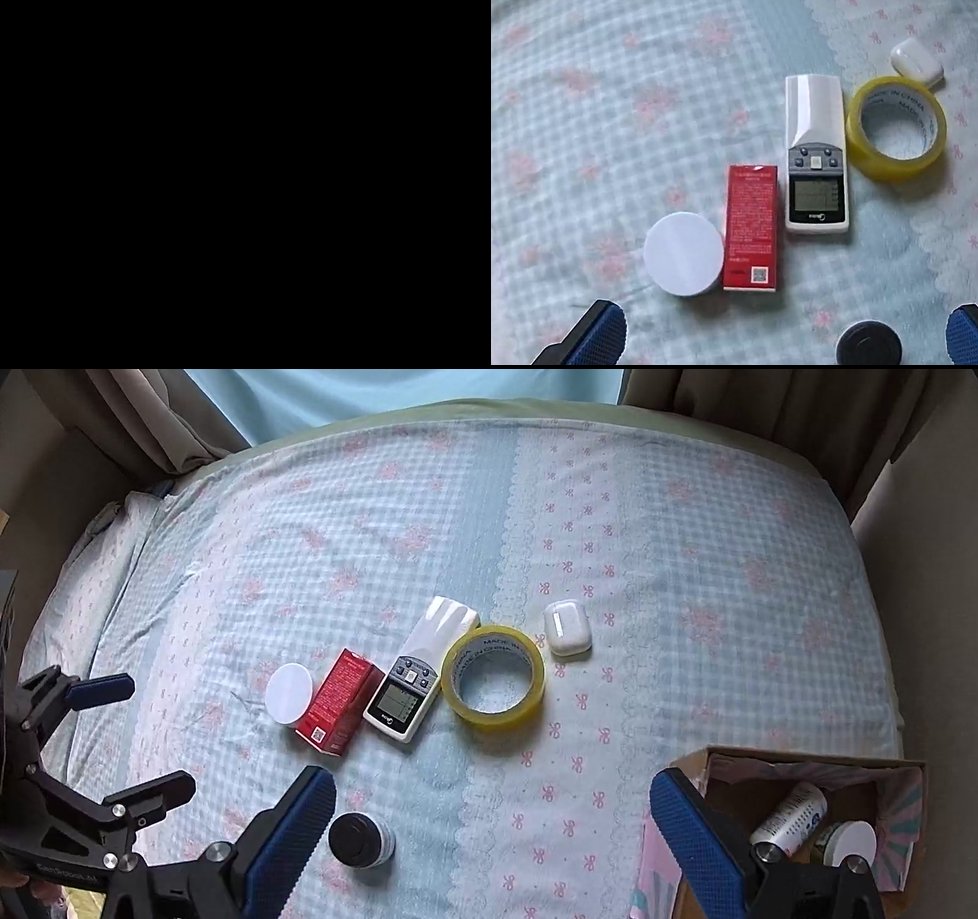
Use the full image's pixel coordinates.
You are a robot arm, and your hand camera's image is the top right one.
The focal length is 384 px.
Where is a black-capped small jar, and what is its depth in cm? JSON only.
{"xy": [869, 352], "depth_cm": 28.0}
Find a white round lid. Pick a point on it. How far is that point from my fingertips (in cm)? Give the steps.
Where the fingertips would meet: at (787, 298), depth ≈ 13.1 cm
White round lid: at (684, 253), depth ≈ 29.9 cm
Forward = object depth - fingertip depth = 29.9 - 13.1 = 16.8 cm
Right of the fingertips ≈ -8.4 cm
Down from the fingertips ≈ 0.9 cm
Total distance = sqrt(forward^2 + right^2 + down^2) = sqrt(16.8^2 + (-8.4)^2 + 0.9^2) = 18.8 cm
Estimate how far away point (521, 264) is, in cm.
32.6
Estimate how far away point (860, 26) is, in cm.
40.0
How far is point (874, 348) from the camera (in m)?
0.281
